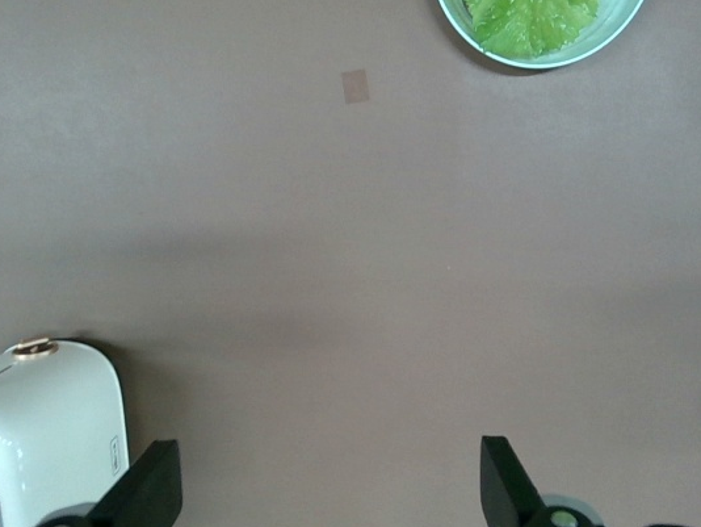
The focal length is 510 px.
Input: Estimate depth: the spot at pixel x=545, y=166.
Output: 490 millimetres.
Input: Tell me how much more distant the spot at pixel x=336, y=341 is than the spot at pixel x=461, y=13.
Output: 100 millimetres.
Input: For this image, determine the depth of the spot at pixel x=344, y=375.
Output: 552 millimetres.
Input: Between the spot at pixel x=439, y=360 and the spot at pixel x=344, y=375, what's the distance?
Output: 103 millimetres.
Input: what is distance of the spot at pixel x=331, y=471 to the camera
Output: 579 millimetres.
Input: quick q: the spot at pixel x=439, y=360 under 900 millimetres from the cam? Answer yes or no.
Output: Yes.
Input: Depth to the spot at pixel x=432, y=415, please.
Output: 556 millimetres.
